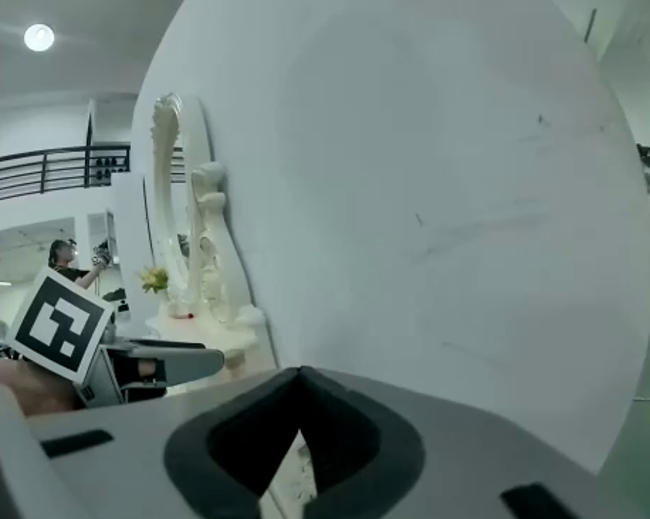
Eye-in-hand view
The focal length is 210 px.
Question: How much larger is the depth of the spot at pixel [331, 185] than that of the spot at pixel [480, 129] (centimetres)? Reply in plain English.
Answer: 9.8 cm more distance.

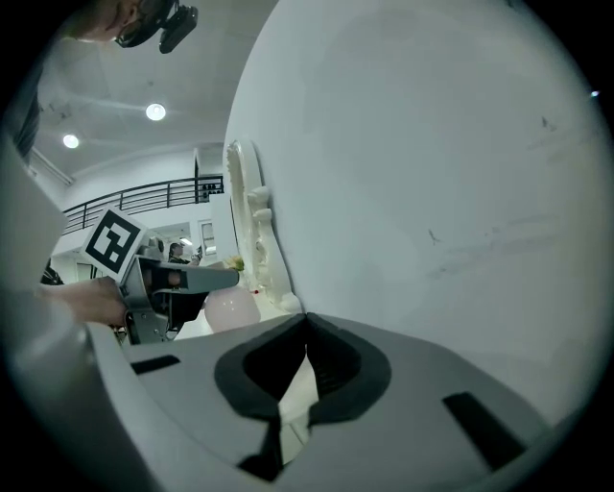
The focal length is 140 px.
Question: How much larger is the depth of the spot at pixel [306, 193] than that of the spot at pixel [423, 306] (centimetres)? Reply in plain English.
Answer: 13.3 cm more distance.

